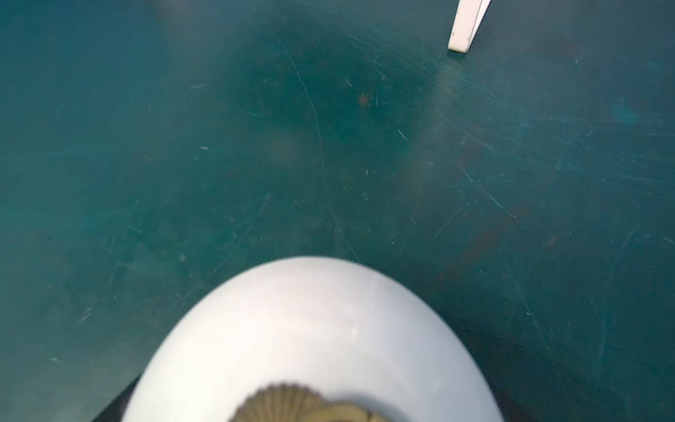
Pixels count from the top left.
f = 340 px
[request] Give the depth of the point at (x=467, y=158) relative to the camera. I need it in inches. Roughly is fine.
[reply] About 8 in
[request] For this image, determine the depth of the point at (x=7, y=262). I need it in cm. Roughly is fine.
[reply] About 17 cm
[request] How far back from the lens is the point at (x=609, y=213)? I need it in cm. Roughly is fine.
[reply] About 18 cm
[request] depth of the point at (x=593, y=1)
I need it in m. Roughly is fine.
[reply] About 0.27 m
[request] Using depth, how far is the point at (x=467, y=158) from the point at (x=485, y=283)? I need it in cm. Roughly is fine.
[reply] About 7 cm
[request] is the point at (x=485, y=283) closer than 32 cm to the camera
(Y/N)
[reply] Y
